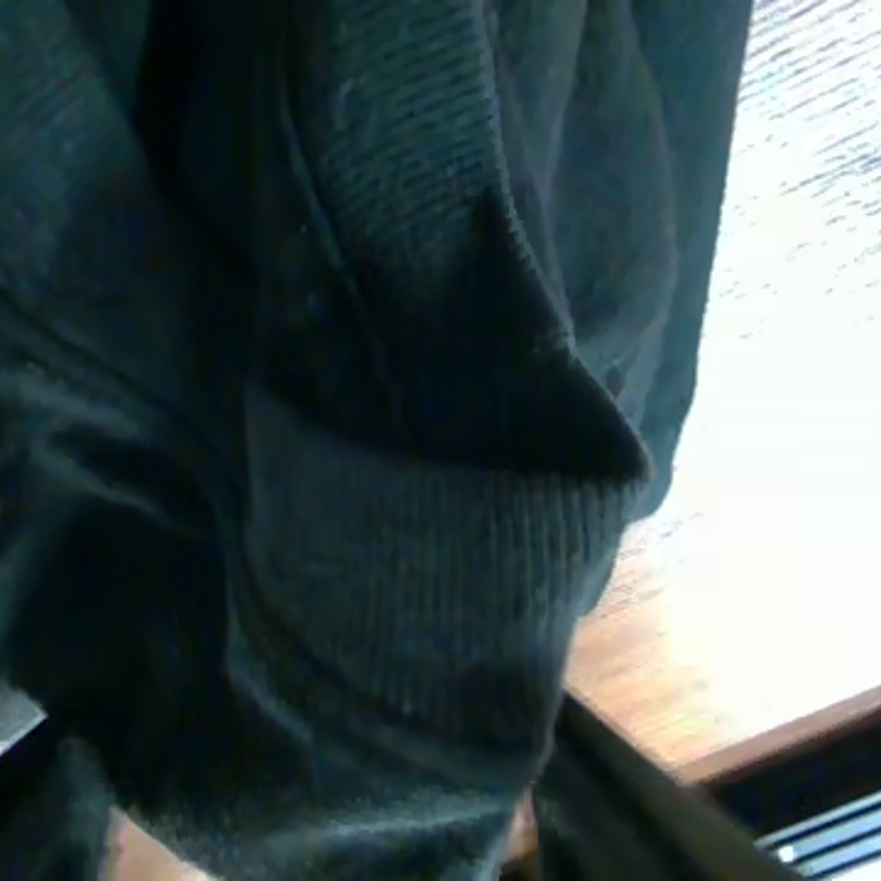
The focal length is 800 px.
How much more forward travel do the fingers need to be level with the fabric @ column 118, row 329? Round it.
1 in
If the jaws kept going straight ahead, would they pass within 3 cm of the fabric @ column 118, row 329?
no
